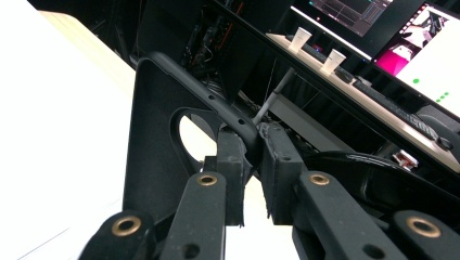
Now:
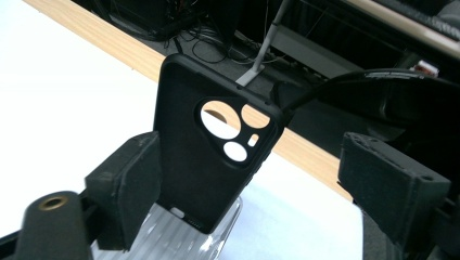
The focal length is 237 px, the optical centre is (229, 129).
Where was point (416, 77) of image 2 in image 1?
[389, 166]
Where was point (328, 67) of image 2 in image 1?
[318, 140]
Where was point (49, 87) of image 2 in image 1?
[72, 115]
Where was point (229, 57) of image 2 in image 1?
hidden
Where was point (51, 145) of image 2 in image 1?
[61, 167]
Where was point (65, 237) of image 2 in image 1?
on the gripper
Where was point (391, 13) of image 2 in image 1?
[376, 105]
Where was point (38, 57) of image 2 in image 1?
[69, 88]
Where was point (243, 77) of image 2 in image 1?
hidden
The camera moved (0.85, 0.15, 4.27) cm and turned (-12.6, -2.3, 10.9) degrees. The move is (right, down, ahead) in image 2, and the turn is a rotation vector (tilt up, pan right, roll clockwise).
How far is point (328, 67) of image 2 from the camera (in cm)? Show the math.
In image 1: (318, 140)
Lens distortion: small
With the camera's turn undone = (318, 140) rotated by (12.6, 2.3, -10.9) degrees = (327, 69)
Shift in y = 69 − 67 = 2 px, too small to triangulate
Estimated depth ≈ 148.8 cm
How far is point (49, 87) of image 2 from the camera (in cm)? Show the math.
In image 1: (72, 115)
Lens distortion: small
With the camera's turn undone = (72, 115) rotated by (12.6, 2.3, -10.9) degrees = (77, 92)
Shift in x = 77 − 49 = 28 px
Pixels from centre = 77 − 229 = -152 px
Depth = (focal length × move right − pixels from centre × move ahead) ÷ shift = (237 × 0.85 − (-152) × 4.27) ÷ 28 = (201.45 − (-649.04)) ÷ 28 = 850.49 ÷ 28 = 30.4 cm
